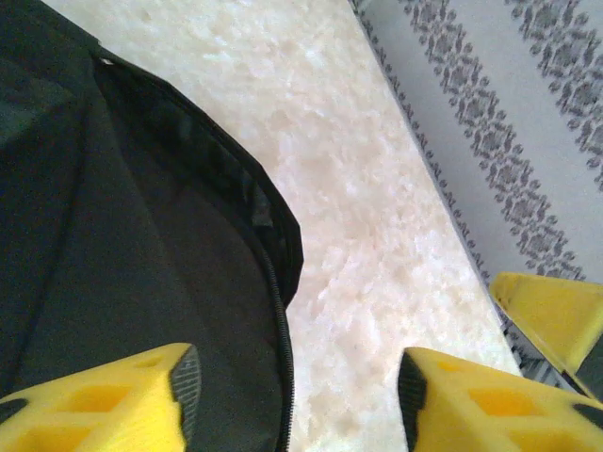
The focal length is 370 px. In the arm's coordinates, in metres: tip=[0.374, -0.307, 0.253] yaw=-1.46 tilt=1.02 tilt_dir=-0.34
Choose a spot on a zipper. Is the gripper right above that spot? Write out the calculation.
Zipper: pixel (285, 350)
Spot straight below the gripper: (113, 380)
Error right in the picture ≈ 0.074 m
Error up in the picture ≈ 0.017 m
Picture right, in the arm's axes = (cos(yaw), sin(yaw)) = (cos(-1.46), sin(-1.46)) = (0.111, -0.994)
Picture up, in the arm's axes = (-sin(yaw), cos(yaw)) = (0.994, 0.111)
Move = error right × picture right + error up × picture up = 0.074 × (0.111, -0.994) + 0.017 × (0.994, 0.111) = (0.025, -0.072) m
Target = tip + move = (0.374, -0.307) + (0.025, -0.072) = (0.399, -0.379) m
Distance to move = √(0.025² + (-0.072)²) = 0.076 m
Lined up (within 0.02 m)? 0.076 ≥ 0.02, so no
